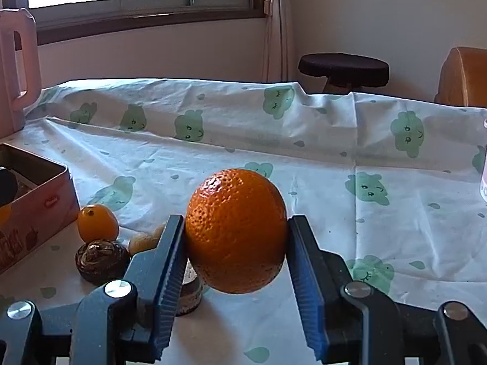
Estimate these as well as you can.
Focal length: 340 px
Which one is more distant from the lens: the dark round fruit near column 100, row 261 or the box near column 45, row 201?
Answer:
box
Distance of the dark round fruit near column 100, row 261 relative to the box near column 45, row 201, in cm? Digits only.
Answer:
8.4
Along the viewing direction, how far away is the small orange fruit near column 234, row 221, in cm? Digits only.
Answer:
10.5
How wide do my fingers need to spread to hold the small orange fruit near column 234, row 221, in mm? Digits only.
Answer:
34
